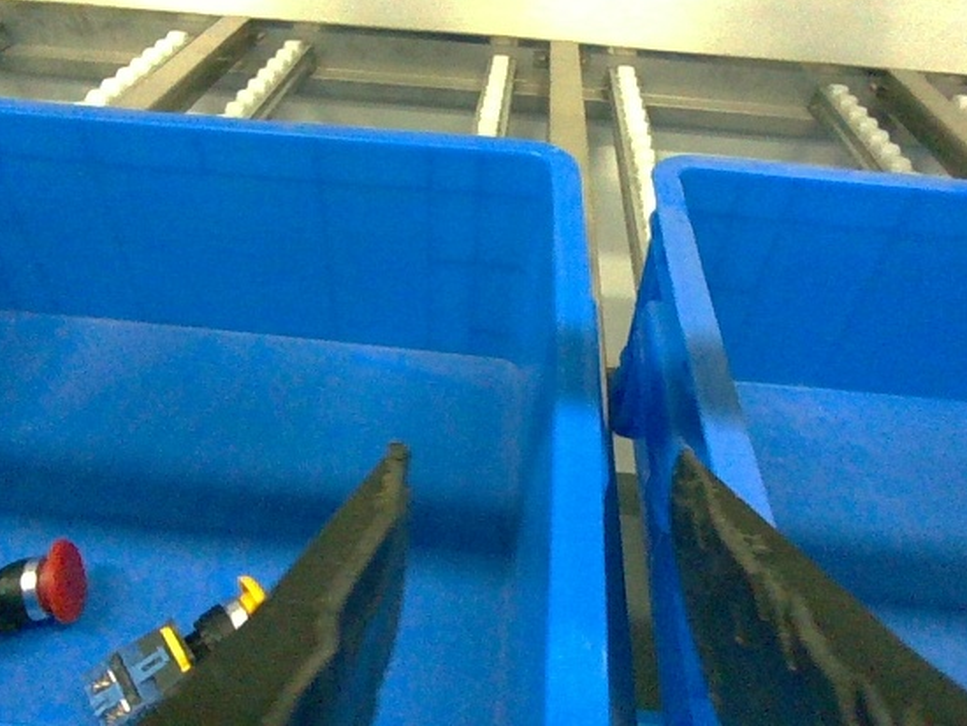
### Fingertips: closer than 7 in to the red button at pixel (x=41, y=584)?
no

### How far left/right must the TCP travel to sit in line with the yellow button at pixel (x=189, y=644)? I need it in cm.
left: 13.1 cm

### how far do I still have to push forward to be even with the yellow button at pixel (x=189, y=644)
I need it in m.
about 0.116 m

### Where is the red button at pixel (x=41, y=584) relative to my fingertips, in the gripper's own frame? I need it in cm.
left: 20.6 cm / down: 19.2 cm / forward: 14.1 cm

